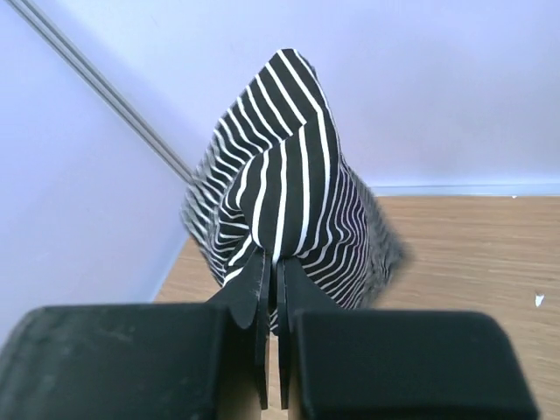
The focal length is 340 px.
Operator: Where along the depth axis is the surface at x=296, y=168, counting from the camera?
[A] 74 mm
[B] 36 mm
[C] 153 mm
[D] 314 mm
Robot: C
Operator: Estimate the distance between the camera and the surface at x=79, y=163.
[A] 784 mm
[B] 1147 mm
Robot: A
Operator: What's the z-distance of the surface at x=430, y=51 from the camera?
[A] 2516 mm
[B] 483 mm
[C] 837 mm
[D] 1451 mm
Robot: B
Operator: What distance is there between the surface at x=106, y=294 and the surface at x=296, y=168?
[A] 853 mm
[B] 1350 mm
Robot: A
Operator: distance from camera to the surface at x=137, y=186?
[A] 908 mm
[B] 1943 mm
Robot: A
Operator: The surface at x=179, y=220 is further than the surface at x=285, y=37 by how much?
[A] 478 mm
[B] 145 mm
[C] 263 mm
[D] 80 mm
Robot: A
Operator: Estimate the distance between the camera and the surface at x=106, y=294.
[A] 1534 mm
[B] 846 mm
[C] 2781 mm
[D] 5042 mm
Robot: B
